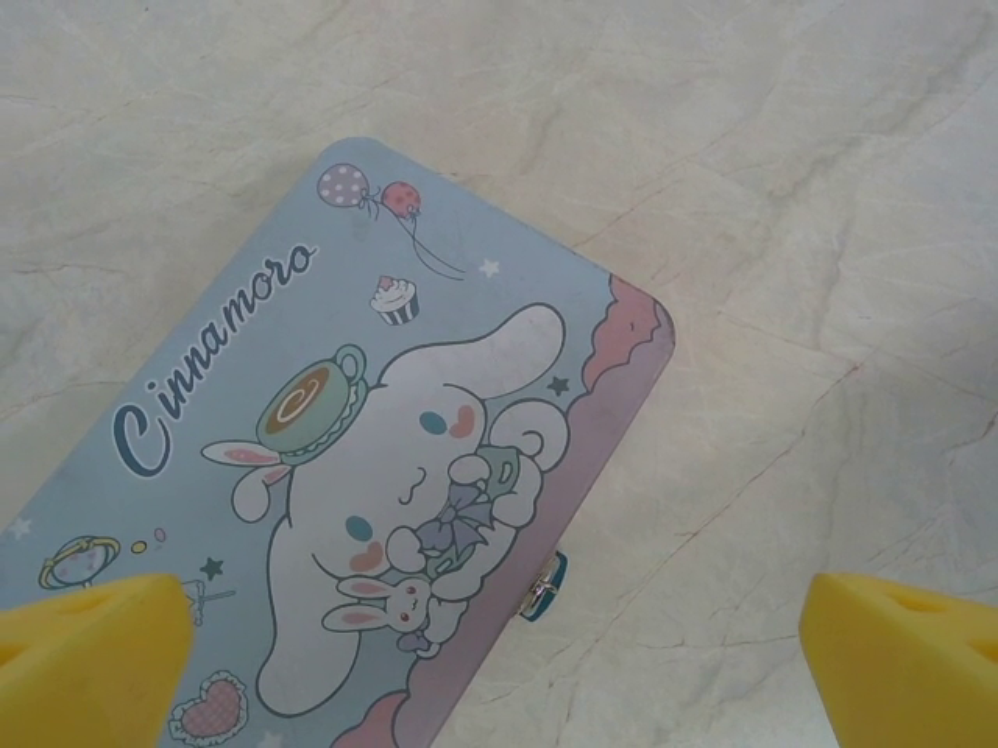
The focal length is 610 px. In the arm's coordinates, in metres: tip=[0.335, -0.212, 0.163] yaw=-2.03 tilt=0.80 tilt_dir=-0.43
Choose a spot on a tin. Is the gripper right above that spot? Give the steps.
Tin: at (236, 345)
Where the gripper would land: (501, 601)
Gap right in the image: about -0.078 m
Gap up in the image: about 0.071 m
Image right, in the arm's axes = (cos(yaw), sin(yaw)) = (cos(-2.03), sin(-2.03)) = (-0.443, -0.896)
Image up, in the arm's axes = (-sin(yaw), cos(yaw)) = (0.896, -0.443)
Move = gap right * image right + gap up * image up = -0.078 * (-0.443, -0.896) + 0.071 * (0.896, -0.443) = (0.098, 0.038) m
New position = tip + move = (0.335, -0.212) + (0.098, 0.038) = (0.433, -0.174) m
Length of the move = sqrt(0.098^2 + 0.038^2) = 0.105 m
Lined up (within 0.02 m)? 0.105 >= 0.02, so no
